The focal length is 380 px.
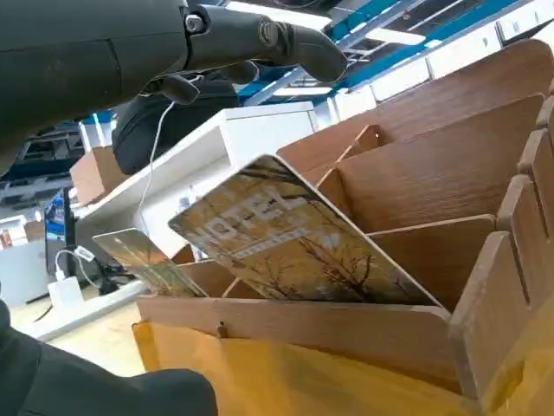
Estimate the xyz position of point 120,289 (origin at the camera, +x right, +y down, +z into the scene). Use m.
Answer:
(-0.284, 0.149, 0.661)

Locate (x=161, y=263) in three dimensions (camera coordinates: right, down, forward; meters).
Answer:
(-0.055, 0.027, 0.176)

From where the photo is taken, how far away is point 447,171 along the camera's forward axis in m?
0.20

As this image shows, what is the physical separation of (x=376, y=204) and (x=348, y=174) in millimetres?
24

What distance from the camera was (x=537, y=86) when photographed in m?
0.20

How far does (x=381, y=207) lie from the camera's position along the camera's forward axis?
222 millimetres

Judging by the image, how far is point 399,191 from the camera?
8.42 inches

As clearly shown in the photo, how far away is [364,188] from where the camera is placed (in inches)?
8.83

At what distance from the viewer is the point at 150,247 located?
169 millimetres

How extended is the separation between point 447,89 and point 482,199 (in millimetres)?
76

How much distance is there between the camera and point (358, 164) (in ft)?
0.73

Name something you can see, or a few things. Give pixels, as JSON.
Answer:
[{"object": "card", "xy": [292, 238]}]

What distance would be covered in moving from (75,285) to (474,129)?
60.6 centimetres

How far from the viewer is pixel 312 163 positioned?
0.30m
